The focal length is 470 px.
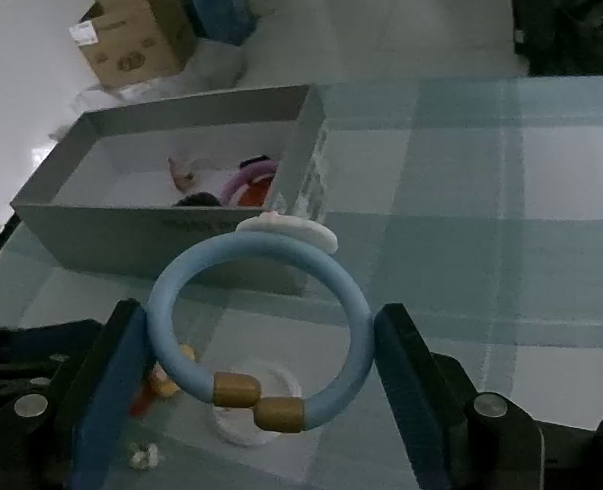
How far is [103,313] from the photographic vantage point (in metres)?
0.260

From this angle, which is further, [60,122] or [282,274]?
[60,122]

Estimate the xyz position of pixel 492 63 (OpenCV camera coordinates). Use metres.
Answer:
(0.471, -0.423, 1.010)

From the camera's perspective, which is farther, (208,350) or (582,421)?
(208,350)

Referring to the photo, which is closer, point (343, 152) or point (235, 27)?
point (343, 152)

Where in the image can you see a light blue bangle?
(220, 255)

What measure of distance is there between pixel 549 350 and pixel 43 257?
1.057 ft

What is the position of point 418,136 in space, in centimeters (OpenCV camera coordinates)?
(7.5, -6.8, 28.8)

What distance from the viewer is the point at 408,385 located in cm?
9.1

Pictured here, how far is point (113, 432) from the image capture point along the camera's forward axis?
81 mm

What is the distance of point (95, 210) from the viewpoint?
22.4cm

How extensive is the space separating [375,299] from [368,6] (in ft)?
4.606

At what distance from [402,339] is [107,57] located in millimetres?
1216

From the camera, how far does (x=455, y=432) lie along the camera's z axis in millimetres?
71

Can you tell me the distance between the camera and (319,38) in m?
1.300

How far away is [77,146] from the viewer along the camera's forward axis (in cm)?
30.3

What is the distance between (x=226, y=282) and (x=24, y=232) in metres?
0.205

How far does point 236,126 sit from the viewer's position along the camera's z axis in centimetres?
28.2
